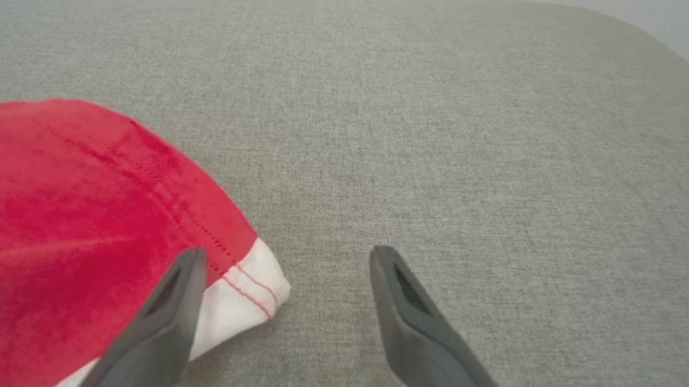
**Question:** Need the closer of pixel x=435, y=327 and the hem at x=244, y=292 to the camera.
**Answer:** pixel x=435, y=327

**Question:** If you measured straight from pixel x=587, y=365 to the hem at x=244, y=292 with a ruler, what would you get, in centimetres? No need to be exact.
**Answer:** approx. 11 centimeters

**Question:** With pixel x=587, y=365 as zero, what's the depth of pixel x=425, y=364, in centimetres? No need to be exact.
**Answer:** approx. -5 centimeters

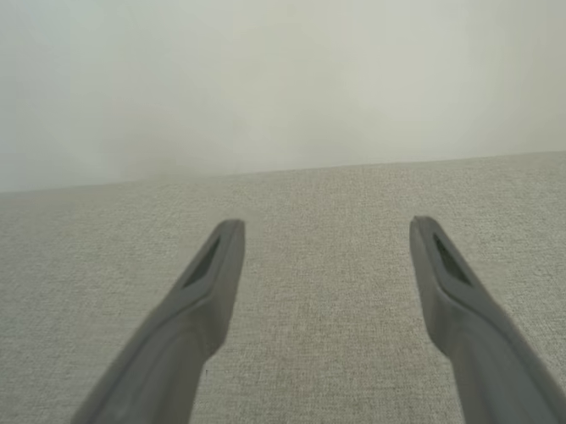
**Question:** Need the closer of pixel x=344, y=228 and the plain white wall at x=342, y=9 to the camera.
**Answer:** pixel x=344, y=228

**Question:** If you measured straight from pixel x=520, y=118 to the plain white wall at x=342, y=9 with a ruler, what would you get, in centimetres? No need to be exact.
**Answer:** approx. 26 centimeters

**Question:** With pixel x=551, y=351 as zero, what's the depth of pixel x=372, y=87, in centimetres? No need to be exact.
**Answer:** approx. 32 centimeters

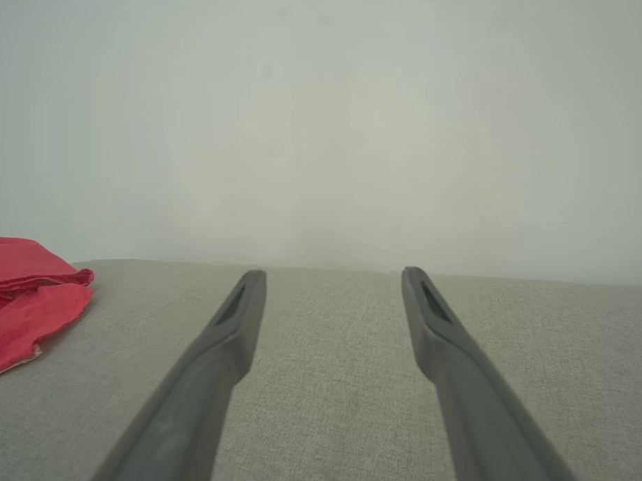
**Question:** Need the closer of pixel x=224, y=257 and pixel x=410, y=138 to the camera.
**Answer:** pixel x=410, y=138

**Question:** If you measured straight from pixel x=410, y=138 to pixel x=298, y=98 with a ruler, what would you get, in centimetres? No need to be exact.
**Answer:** approx. 17 centimeters

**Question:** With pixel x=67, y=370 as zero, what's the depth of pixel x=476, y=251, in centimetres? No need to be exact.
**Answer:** approx. 20 centimeters

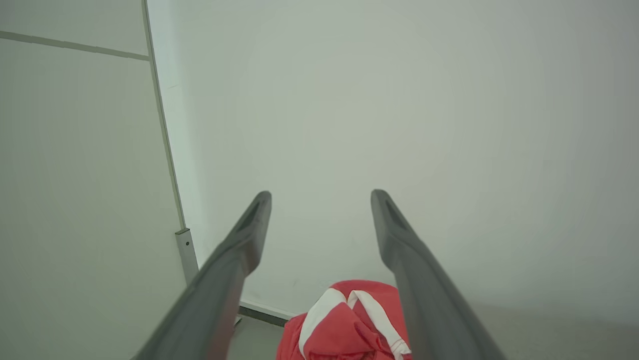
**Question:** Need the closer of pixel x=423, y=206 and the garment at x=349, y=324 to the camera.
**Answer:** the garment at x=349, y=324

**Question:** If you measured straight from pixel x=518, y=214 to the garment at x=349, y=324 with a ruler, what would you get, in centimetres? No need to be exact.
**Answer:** approx. 45 centimeters

